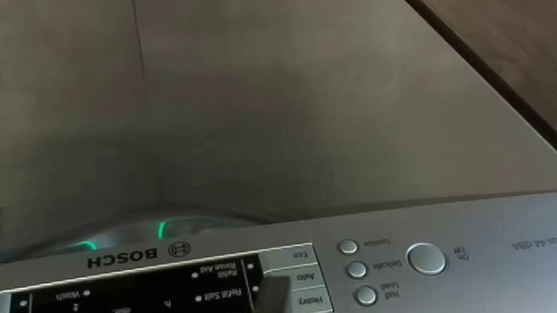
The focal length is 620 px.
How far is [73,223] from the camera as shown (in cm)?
36.5

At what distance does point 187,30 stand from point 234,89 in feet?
0.444

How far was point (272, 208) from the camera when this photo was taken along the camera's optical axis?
0.377 meters

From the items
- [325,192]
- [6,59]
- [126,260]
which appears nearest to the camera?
[126,260]

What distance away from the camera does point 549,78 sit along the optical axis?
1.762ft

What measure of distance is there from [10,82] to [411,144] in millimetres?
315

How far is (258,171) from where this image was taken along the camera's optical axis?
0.410 metres

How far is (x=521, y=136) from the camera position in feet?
1.471

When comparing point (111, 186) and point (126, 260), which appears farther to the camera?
point (111, 186)

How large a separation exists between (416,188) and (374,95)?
5.13 inches

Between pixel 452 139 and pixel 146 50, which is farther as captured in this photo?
pixel 146 50

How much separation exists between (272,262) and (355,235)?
0.051m

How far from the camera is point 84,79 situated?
0.525m

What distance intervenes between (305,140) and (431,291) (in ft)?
0.533

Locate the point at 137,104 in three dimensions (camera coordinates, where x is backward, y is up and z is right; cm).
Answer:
(-48.8, 3.8, -10.5)

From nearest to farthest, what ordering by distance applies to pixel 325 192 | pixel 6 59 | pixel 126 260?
pixel 126 260, pixel 325 192, pixel 6 59

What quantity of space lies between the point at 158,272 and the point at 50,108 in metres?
0.212

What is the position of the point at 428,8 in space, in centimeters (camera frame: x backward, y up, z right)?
(-68.3, 16.1, 16.4)

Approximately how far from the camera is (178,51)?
1.887 feet

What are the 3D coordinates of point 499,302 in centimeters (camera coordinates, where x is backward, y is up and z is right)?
(-31.3, -7.7, 11.6)

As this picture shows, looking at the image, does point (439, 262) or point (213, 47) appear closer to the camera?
point (439, 262)

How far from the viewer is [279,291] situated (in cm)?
14.5

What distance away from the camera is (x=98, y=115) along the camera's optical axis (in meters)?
0.472
